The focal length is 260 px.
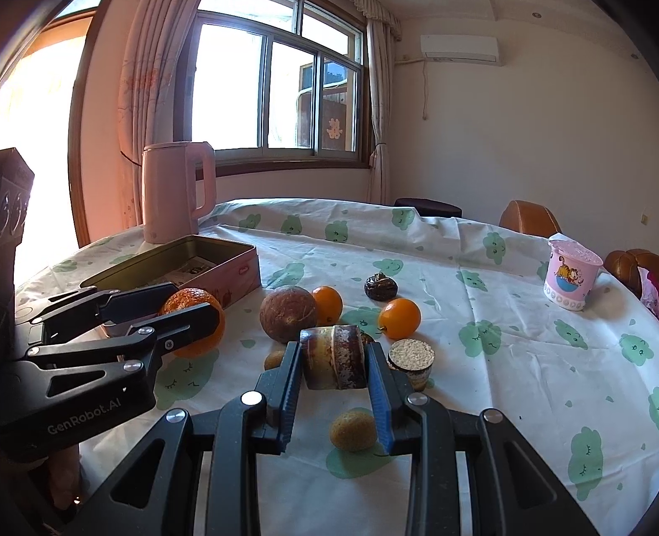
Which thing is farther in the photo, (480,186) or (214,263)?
(480,186)

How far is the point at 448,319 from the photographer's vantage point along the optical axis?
0.781 feet

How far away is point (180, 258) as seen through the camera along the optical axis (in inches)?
13.57

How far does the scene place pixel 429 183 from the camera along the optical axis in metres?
2.327

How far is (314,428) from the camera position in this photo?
0.135 metres

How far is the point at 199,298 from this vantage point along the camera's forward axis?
140 mm

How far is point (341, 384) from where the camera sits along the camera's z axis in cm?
10.8

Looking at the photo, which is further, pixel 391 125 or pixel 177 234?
pixel 391 125

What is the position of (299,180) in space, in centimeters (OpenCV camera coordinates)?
(-20.9, -61.8, 172.5)

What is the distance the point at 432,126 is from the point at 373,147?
652 mm

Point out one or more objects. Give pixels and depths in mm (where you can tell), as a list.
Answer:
- passion fruit (288, 314): 192 mm
- tin (245, 267): 279 mm
- small tan fruit (353, 430): 117 mm
- orange (199, 346)
- water chestnut (381, 285)

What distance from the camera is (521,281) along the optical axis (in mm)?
332

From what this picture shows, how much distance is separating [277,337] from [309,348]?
9.3 cm

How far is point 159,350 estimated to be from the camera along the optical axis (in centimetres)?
9.3

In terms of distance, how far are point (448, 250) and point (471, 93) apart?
7.936 ft

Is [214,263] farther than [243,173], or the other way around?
[243,173]

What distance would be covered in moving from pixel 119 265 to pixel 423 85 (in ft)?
9.205

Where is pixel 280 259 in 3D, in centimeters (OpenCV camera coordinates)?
(-7.1, -1.3, 37.0)
